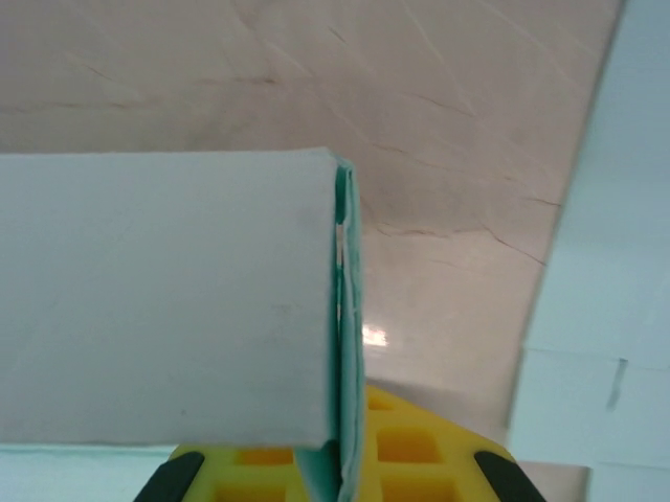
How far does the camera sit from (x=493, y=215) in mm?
135

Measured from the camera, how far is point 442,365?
15.4 centimetres

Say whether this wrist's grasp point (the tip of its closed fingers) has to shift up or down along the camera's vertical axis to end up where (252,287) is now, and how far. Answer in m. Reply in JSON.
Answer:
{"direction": "up", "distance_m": 0.030}

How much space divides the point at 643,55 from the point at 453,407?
0.13 meters

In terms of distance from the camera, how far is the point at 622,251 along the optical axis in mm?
138

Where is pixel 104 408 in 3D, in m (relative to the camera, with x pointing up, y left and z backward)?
(-0.021, 0.031, -0.056)

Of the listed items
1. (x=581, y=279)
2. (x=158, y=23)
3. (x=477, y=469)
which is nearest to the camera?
(x=477, y=469)

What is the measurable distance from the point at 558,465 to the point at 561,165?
0.12 metres

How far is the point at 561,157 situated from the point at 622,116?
0.80 inches

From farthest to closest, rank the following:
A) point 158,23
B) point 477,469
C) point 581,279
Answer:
point 581,279
point 158,23
point 477,469

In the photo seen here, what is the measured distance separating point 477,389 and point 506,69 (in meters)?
0.11

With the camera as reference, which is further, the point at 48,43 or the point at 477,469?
the point at 48,43

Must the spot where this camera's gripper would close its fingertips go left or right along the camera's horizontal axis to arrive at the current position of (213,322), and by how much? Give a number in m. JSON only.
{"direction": "left", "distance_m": 0.019}

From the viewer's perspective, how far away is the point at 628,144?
4.99 inches

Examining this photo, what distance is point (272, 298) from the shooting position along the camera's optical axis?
61mm

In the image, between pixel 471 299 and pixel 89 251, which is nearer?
pixel 89 251

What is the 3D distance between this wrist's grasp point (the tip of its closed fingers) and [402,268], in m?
0.06

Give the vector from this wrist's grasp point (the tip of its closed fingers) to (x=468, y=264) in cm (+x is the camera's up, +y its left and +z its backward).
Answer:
(3.1, -4.6, -4.8)

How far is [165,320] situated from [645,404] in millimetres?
179

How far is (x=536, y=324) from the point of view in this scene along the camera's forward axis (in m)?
0.15

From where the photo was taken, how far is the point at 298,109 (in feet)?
0.41

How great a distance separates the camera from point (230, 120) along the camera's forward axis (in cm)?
12.7

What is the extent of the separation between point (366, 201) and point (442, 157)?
0.03 meters

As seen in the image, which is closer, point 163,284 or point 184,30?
point 163,284

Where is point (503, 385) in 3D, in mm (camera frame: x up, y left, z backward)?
(-51, -66, -156)

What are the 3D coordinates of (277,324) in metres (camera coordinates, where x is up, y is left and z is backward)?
(-0.011, 0.008, -0.060)

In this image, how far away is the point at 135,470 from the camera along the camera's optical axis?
149mm
